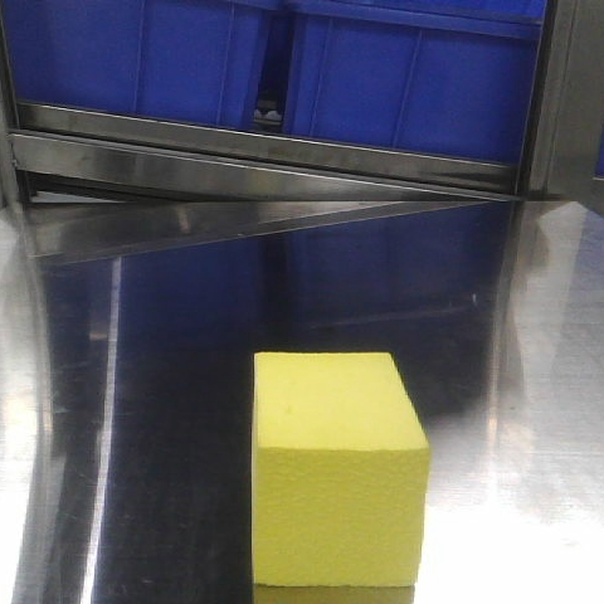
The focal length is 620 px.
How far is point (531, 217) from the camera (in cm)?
69.1
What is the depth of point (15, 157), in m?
0.689
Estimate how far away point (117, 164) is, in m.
0.685
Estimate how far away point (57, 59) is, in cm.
72.6
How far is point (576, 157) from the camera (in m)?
0.659
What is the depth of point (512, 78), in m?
0.706
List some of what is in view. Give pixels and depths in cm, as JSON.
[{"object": "stainless steel shelf frame", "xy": [77, 186], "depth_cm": 76.7}]
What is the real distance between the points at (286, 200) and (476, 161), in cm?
23.9
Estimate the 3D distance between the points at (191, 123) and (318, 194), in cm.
17.8
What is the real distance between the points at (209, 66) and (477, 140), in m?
0.330
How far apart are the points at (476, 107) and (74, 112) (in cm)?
46.7
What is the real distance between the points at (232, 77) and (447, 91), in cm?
25.1
